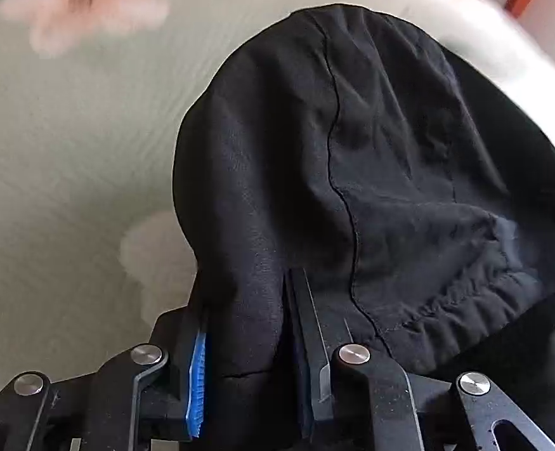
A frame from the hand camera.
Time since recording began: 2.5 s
Question: Nearer to camera: the point at <172, 261>, or the point at <306, 43>? Reply in plain English.
Answer: The point at <306, 43> is the nearer one.

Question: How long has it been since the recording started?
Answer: It has been 2.5 seconds since the recording began.

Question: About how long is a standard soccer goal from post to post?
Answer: A standard full-size soccer goal is about 7.32 metres wide between the posts.

Question: Say the depth of the black woven fabric garment at <363, 149>. Measure in meters. Round it. Reply in plain English.
Answer: The camera is 0.15 meters from the black woven fabric garment at <363, 149>.

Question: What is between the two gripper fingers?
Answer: A fold of dark cloth is between the two gripper fingers.

Question: which one closer to camera, the point at <503, 212> or the point at <547, 105>? Reply in plain English.
Answer: The point at <503, 212>, I think.

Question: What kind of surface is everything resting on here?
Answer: It looks like a pale green fabric covering with soft pink and white patches.

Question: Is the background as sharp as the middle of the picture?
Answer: No, it's blurrier.

Question: Where along the depth axis is the pale green floral quilted bedspread at <7, 101>, counting from the camera (meters)? Round it. Reply in plain English.
Answer: 0.25 meters or so.

